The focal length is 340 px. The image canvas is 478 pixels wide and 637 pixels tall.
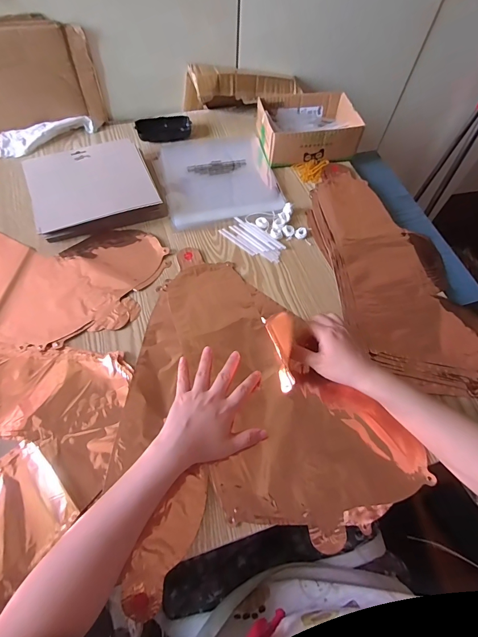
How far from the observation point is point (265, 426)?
440mm

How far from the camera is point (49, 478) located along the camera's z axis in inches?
15.57

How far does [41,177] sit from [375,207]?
60.3cm

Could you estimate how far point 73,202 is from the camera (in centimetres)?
57.5

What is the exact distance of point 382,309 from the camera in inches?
20.77

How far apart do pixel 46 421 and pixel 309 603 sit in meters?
0.390

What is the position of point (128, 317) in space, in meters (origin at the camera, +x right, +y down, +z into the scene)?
(-0.166, -0.002, 0.509)

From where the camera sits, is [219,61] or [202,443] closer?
[202,443]

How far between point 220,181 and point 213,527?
0.569 m

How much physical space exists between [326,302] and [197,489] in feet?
1.065

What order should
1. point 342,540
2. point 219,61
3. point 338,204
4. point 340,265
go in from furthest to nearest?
1. point 219,61
2. point 338,204
3. point 340,265
4. point 342,540

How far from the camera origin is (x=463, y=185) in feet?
6.630

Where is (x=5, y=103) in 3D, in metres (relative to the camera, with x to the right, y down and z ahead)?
(-0.449, -0.414, 0.656)

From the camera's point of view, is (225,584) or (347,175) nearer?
(225,584)

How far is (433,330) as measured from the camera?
0.527 m

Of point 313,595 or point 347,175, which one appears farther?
point 347,175

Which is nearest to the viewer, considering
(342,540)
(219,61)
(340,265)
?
(342,540)

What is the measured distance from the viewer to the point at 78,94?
677mm

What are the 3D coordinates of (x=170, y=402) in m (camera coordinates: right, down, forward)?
(-0.089, 0.109, 0.443)

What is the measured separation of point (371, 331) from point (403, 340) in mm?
50

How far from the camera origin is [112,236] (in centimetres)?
58.4

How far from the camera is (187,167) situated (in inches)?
26.25

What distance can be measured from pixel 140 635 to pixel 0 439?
597 mm
